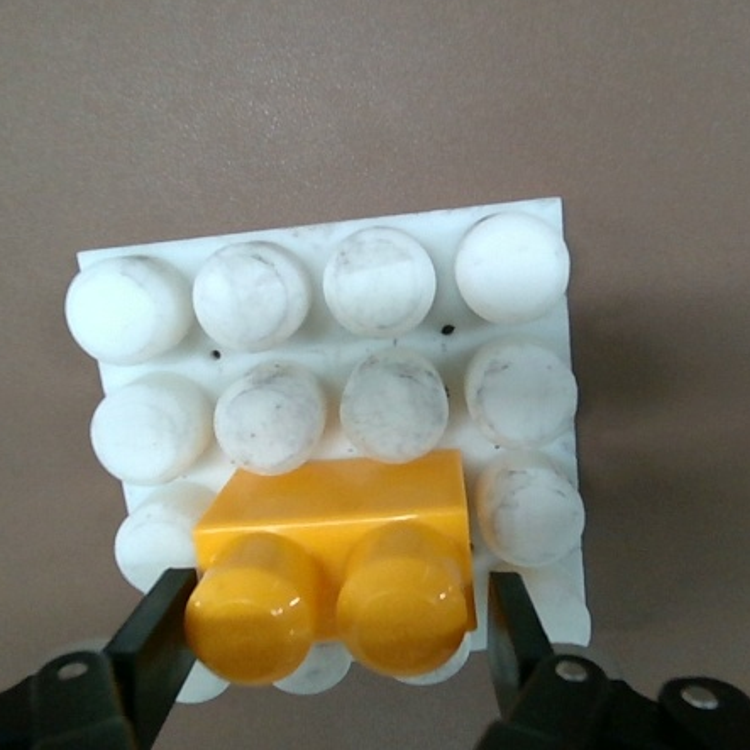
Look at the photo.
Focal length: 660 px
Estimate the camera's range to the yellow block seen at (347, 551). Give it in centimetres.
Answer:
approximately 14.5 centimetres
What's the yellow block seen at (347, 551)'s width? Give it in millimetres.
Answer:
approximately 57 millimetres
